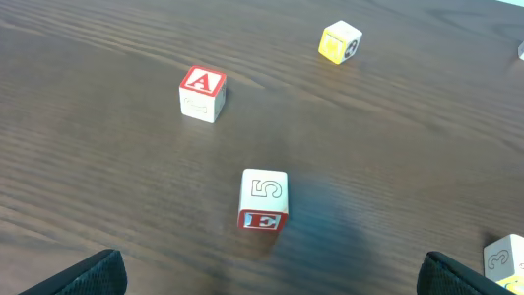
Prompt: In a re-render with exponential distance fog, which would show stronger contrast, the cube near (340, 40) or the drawing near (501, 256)?
Response: The drawing

Prompt: Scanning the photo from top to bottom, which of the cube near (340, 40) or the drawing would you reach last?
Response: The drawing

Prompt: If the drawing swapped spots with whatever lies at the centre of the frame, would the drawing head left or right?
Response: Left

Prompt: If the cube near (340, 40) should be pushed toward the drawing, do the fingers go on its left or right side in the camera image?
Response: Left

Prompt: If you scatter-plot the objects' pixel coordinates on matplotlib's default y-up axes without inverting them, which of the drawing or the cube near (340, 40) is plotted higher?
Response: The drawing

